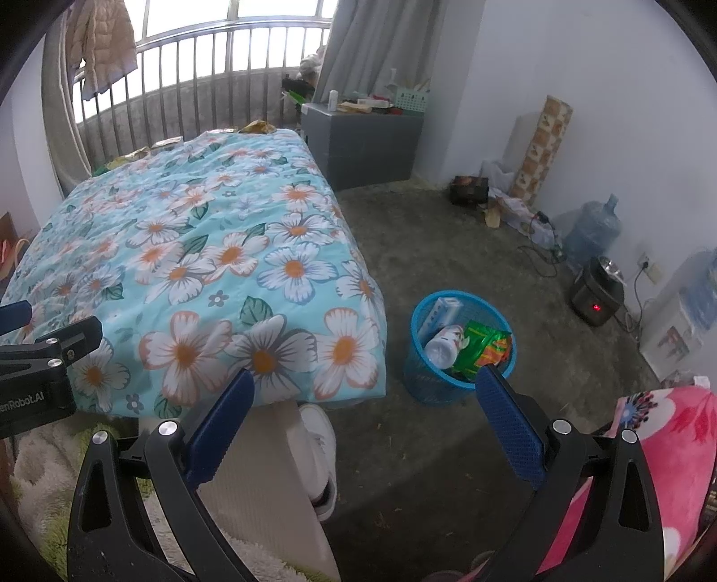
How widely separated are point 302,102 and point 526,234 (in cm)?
151.7

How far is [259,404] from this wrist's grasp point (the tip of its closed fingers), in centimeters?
9.8

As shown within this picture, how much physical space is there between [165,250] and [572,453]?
319 millimetres

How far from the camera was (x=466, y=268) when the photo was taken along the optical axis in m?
1.045

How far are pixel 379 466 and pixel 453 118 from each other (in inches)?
60.34

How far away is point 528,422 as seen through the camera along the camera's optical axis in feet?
0.224

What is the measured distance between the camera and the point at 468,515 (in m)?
0.471

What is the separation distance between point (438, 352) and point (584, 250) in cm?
124.4

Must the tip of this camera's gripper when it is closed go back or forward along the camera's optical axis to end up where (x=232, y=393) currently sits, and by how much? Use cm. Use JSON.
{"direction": "back", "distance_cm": 4.0}

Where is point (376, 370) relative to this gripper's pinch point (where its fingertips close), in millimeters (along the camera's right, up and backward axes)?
(6, -20, -71)

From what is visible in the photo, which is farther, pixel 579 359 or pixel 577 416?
pixel 579 359

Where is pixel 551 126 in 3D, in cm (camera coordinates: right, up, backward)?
(99.1, 90.1, -101.8)

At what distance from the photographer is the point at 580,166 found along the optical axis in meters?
1.081

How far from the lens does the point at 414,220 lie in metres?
1.221

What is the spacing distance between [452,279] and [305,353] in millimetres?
889

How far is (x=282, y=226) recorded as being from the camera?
266 mm

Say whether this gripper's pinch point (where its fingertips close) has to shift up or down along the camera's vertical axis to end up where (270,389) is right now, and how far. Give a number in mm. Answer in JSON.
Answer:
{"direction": "down", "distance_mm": 29}

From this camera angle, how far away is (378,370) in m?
0.202

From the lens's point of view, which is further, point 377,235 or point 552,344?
point 377,235

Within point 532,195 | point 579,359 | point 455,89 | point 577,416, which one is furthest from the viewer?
point 532,195

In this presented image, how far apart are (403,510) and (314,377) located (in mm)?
537

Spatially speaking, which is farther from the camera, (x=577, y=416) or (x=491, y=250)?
(x=491, y=250)

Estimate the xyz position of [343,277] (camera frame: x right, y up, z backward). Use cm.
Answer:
(-2.0, 1.5, -23.6)

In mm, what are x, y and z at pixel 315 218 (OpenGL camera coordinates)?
(-56, 82, -286)

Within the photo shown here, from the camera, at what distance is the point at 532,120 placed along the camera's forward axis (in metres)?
1.265

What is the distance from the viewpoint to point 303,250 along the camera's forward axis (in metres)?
0.246

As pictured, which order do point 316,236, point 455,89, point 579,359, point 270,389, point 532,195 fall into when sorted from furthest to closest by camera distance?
point 532,195, point 455,89, point 579,359, point 316,236, point 270,389
